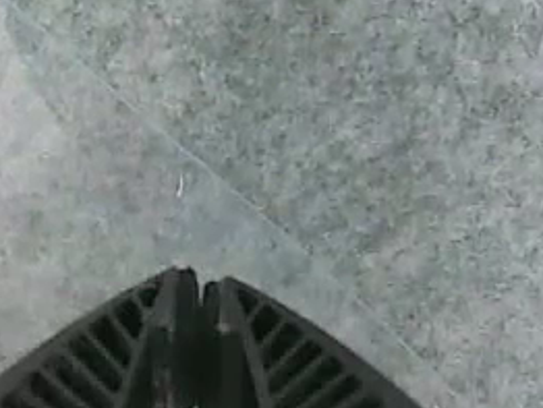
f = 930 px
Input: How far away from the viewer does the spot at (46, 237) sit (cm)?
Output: 24.8 cm.
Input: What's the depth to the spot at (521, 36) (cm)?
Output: 24.0 cm.
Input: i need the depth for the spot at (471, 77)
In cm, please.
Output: 24.1 cm.
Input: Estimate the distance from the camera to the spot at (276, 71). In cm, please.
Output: 24.4 cm.
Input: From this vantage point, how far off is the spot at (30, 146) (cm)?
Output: 24.8 cm.
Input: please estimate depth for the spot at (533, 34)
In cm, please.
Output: 24.0 cm.
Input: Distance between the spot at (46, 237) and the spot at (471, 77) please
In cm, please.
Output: 11.9 cm.
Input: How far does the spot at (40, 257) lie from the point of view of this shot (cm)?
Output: 24.9 cm.
